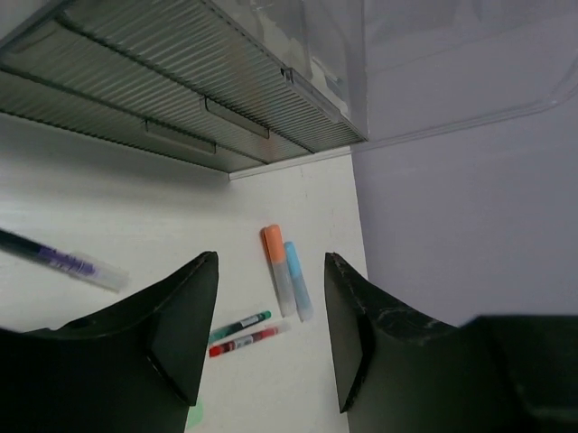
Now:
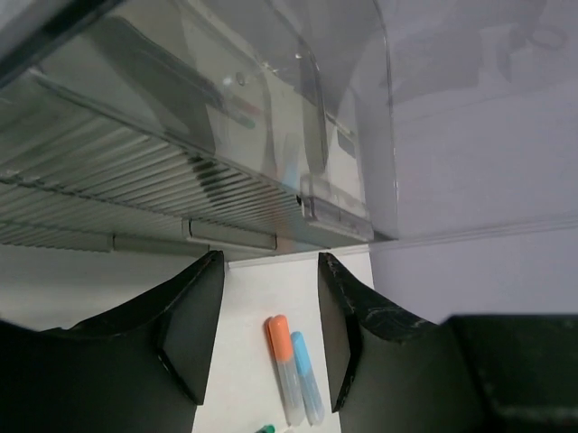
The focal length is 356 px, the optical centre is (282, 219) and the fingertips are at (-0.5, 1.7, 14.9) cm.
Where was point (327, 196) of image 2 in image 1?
[306, 72]
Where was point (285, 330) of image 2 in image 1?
[279, 237]
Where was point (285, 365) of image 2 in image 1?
[279, 266]
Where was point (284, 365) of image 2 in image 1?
[277, 265]
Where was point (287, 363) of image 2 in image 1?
[280, 264]
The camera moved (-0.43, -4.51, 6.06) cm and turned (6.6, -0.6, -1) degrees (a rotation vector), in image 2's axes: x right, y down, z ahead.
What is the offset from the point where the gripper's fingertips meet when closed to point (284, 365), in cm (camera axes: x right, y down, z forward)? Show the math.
In image 1: (277, 265)
Lens distortion: small
Corrected for the turn = (277, 265) rotated by (-6.6, 0.6, 1) degrees = (279, 307)
Parallax in y = 307 - 365 = -58 px
Pixels from centre = 307 - 219 = 88 px
Depth = (focal length * move down - pixels from centre * move ahead) / parallax = (356 * (-4.51) - 88 * 6.06) / (-58) = (-1605.56 - 533.28) / (-58) = -2138.84 / (-58) = 36.9 cm
Right of the camera = (x - centre x) * depth / focal length = (284 - 282) * 36.9 / 356 = 0.2 cm
Down from the camera = (y - centre y) * depth / focal length = (365 - 219) * 36.9 / 356 = 15.1 cm
From the fingertips = (right, down, depth) - fingertips = (0.2, 15.1, 36.9) - (-0.5, 1.7, 14.9) = (0.7, 13.4, 22.0) cm
Between the fingers? no
